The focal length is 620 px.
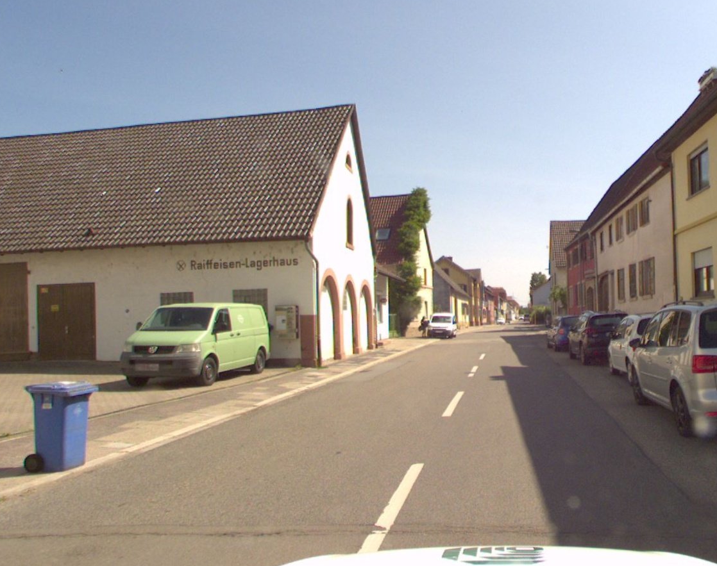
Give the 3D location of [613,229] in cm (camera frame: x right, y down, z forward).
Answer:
(1239, -259, 2856)

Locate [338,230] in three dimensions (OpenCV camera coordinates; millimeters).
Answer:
(-551, -1874, 23623)

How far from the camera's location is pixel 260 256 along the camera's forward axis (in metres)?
20.8

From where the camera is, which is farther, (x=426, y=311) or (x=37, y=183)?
(x=426, y=311)

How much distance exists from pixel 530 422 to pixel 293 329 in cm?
1234

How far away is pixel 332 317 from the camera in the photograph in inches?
919

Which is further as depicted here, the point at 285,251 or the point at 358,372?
the point at 285,251

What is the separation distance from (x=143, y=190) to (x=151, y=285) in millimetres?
4156

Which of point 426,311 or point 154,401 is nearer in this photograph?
point 154,401

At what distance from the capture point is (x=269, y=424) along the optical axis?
31.5ft

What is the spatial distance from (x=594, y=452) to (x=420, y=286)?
38816 mm

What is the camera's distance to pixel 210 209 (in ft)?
72.2

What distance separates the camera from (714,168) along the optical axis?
15.4 m

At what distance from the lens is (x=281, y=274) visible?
67.4 feet

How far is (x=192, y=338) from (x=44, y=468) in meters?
7.69

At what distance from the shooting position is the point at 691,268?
17.4 metres

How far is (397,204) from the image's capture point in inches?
1940

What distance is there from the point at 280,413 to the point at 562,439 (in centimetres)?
513

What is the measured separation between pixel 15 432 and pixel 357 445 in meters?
5.01

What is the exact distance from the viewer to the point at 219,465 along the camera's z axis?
276 inches

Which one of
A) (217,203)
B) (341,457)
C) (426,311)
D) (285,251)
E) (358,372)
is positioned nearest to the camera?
(341,457)

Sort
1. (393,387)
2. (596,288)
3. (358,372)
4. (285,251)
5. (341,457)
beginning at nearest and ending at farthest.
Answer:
(341,457), (393,387), (358,372), (285,251), (596,288)

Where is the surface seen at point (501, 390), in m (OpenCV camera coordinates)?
(2.86, 2.09, 11.93)
